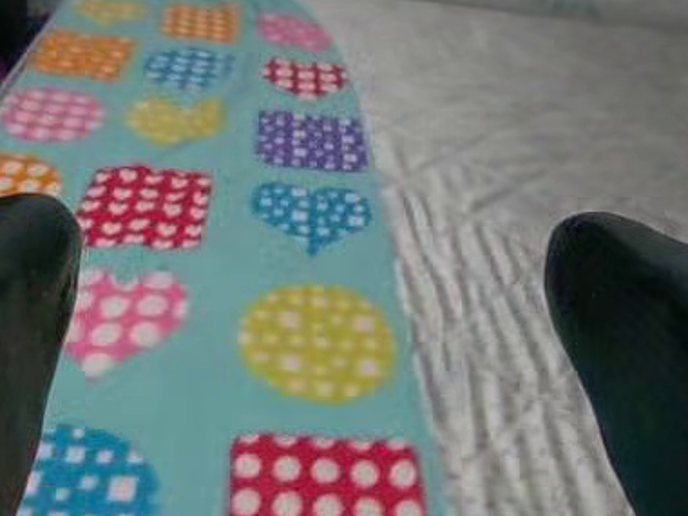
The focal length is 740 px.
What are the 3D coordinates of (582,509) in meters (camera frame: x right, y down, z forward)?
(0.162, 0.173, 0.542)

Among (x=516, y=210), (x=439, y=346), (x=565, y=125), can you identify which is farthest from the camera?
(x=565, y=125)

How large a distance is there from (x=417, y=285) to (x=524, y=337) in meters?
0.10

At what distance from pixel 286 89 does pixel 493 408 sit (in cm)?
54.9

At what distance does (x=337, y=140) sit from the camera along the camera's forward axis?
35.32 inches

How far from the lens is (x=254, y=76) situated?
39.02 inches

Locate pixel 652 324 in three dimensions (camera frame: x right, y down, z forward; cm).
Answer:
(3.3, 0.7, 8.3)

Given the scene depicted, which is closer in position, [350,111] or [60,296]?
[60,296]

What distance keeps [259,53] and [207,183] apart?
35.6cm

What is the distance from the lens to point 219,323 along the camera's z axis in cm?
61.5

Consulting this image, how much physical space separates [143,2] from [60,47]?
0.713 feet

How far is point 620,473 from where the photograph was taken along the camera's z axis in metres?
0.09

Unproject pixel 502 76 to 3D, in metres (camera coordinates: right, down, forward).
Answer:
(0.242, -0.280, 1.142)

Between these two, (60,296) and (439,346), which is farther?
(439,346)

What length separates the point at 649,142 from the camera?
103.4 centimetres

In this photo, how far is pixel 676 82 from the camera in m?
1.24

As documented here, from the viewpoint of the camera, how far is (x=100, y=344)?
574 millimetres

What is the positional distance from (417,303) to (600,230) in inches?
23.39

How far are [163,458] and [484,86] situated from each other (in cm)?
79.1

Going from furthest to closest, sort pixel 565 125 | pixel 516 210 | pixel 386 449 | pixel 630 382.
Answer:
pixel 565 125 > pixel 516 210 > pixel 386 449 > pixel 630 382

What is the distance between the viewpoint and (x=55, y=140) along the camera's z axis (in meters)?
0.78

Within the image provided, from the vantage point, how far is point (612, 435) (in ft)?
0.31

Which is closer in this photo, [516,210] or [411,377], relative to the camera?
[411,377]
